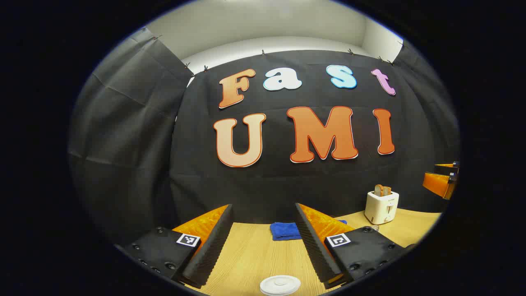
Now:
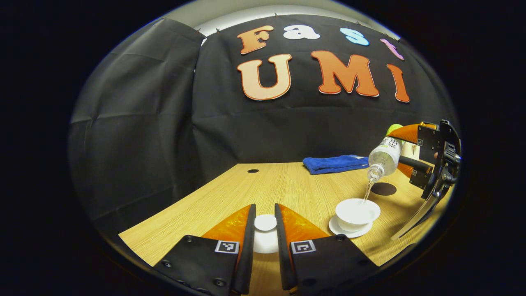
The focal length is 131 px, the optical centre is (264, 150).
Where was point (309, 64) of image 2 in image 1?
[284, 126]
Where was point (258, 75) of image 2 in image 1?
[232, 138]
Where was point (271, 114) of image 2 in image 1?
[241, 181]
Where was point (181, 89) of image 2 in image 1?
[160, 142]
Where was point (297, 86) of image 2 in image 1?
[269, 153]
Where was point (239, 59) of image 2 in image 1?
[217, 114]
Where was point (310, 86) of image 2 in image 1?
[283, 152]
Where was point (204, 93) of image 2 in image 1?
[182, 148]
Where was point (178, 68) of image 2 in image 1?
[160, 118]
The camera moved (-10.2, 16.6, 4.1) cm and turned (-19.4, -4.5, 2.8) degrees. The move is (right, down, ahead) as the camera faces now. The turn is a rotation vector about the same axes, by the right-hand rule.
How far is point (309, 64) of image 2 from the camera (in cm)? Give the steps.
Same point in image 1: (284, 126)
Lens distortion: too large to triangulate
Depth ≈ 53.5 cm
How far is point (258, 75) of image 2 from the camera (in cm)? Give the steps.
Same point in image 1: (232, 138)
Lens distortion: too large to triangulate
Depth ≈ 61.7 cm
